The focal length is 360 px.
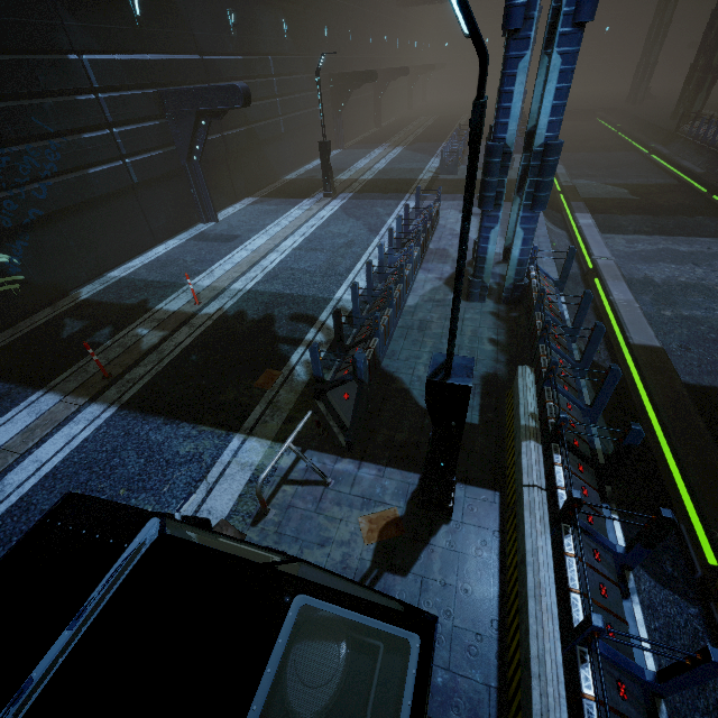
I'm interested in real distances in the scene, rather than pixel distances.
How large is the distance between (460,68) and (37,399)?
7981cm

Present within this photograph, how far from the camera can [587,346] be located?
21.7 feet

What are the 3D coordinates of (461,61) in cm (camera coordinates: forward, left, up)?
(6244, -1785, 5180)

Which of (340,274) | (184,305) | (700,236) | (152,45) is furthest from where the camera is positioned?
(700,236)

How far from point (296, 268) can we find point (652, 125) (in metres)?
35.4

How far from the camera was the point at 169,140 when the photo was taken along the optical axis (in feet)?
46.9

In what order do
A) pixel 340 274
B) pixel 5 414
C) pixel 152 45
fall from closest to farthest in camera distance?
pixel 5 414
pixel 340 274
pixel 152 45

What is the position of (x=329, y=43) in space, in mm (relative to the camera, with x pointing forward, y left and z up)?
(26484, 2193, 23298)

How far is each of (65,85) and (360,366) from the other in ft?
42.0

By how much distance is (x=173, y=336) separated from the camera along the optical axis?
30.7ft

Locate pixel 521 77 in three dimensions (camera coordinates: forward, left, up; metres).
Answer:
(6.54, -2.95, 5.12)

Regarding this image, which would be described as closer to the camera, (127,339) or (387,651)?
(387,651)

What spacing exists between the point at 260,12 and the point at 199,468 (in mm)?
23771

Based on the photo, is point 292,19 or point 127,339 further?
point 292,19

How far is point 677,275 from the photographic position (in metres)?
12.2

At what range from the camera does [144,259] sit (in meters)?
13.5

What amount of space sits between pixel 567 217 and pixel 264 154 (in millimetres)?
16507

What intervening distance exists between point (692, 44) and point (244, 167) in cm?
6645

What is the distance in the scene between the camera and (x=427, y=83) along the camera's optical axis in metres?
64.7

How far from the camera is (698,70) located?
2761 cm

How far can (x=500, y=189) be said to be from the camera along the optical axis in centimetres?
772

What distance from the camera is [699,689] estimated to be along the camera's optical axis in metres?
4.23

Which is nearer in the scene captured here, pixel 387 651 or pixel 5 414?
pixel 387 651
